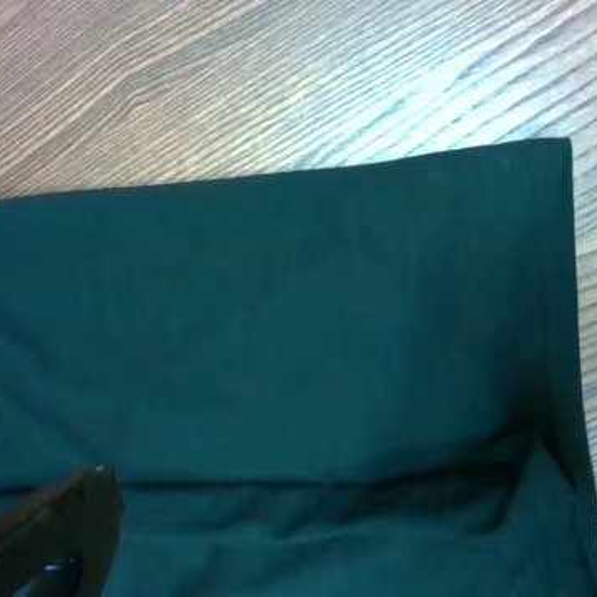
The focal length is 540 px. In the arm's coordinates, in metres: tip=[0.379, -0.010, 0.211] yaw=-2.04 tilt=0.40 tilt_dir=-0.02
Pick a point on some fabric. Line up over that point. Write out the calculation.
Fabric: at (281, 340)
Going straight down, the gripper lands at: (440, 332)
Error right in the image ~ -0.097 m
Error up in the image ~ -0.009 m
Image right, in the arm's axes = (cos(yaw), sin(yaw)) = (cos(-2.04), sin(-2.04)) = (-0.452, -0.892)
Image up, in the arm's axes = (-sin(yaw), cos(yaw)) = (0.892, -0.452)
Move = error right * image right + error up * image up = -0.097 * (-0.452, -0.892) + (-0.009) * (0.892, -0.452) = (0.036, 0.091) m
New position = tip + move = (0.379, -0.010) + (0.036, 0.091) = (0.415, 0.081) m
Length of the move = sqrt(0.036**2 + 0.091**2) = 0.098 m
Lined up already (within 0.02 m)? 0.098 >= 0.02, so no
